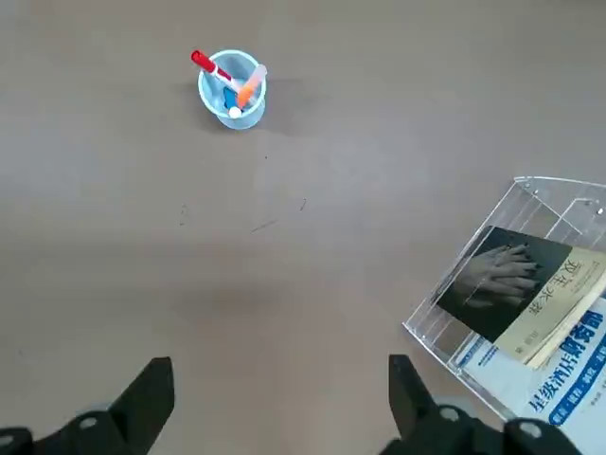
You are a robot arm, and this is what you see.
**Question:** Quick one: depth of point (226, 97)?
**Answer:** 52.6 centimeters

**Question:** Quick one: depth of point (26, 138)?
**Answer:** 57.5 centimeters

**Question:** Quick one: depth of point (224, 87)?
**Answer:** 52.7 centimeters

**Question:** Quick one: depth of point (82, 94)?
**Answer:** 57.4 centimeters

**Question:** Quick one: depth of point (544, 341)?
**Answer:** 41.8 centimeters

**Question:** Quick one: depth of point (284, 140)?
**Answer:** 59.2 centimeters

